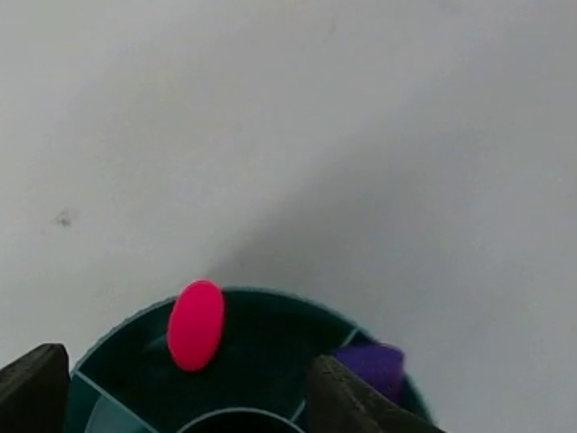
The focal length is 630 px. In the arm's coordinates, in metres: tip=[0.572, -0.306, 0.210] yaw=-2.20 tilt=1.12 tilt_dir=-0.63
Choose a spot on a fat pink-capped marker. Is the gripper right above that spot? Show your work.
Fat pink-capped marker: pixel (199, 310)
Going straight down, the gripper lands at: (191, 390)
Gap right in the picture ≈ 0.003 m
Gap up in the picture ≈ 0.023 m
Picture right, in the arm's axes = (cos(yaw), sin(yaw)) = (cos(-2.20), sin(-2.20)) = (-0.589, -0.808)
Picture up, in the arm's axes = (-sin(yaw), cos(yaw)) = (0.808, -0.589)
Move = gap right × picture right + gap up × picture up = 0.003 × (-0.589, -0.808) + 0.023 × (0.808, -0.589) = (0.017, -0.016) m
Goal = tip + move = (0.572, -0.306) + (0.017, -0.016) = (0.589, -0.322) m
Length of the move = √(0.017² + (-0.016)²) = 0.023 m
Lined up (within 0.02 m)? 0.023 ≥ 0.02, so no
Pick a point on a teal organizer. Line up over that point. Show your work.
Teal organizer: pixel (141, 411)
Going straight down, the gripper lands at: (191, 390)
Gap right in the picture ≈ -0.018 m
Gap up in the picture ≈ -0.007 m
Picture right, in the arm's axes = (cos(yaw), sin(yaw)) = (cos(-2.20), sin(-2.20)) = (-0.589, -0.808)
Picture up, in the arm's axes = (-sin(yaw), cos(yaw)) = (0.808, -0.589)
Move = gap right × picture right + gap up × picture up = -0.018 × (-0.589, -0.808) + (-0.007) × (0.808, -0.589) = (0.005, 0.019) m
Goal = tip + move = (0.572, -0.306) + (0.005, 0.019) = (0.577, -0.287) m
Length of the move = √(0.005² + 0.019²) = 0.01965 m
Lined up to begin with (within 0.02 m)? 0.01965 < 0.02, so yes
